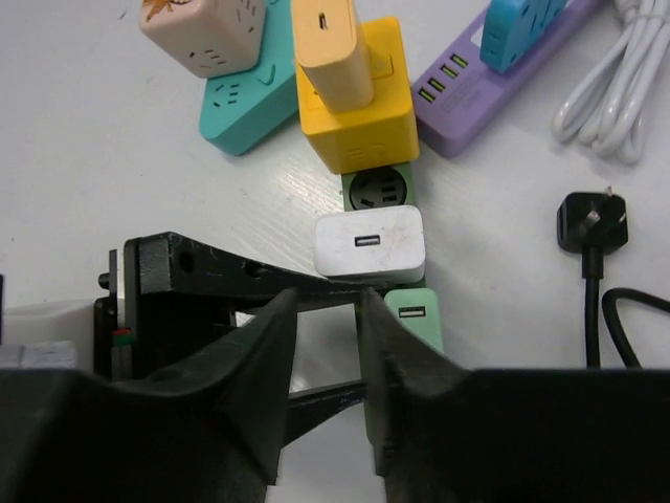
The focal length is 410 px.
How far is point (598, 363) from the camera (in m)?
0.23
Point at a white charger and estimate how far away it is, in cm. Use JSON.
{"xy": [371, 245], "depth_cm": 19.9}
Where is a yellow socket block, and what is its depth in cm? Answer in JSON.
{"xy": [371, 136], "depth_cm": 22.3}
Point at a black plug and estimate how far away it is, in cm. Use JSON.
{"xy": [592, 219], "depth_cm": 23.5}
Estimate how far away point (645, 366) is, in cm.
24.0
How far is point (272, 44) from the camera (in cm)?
28.8
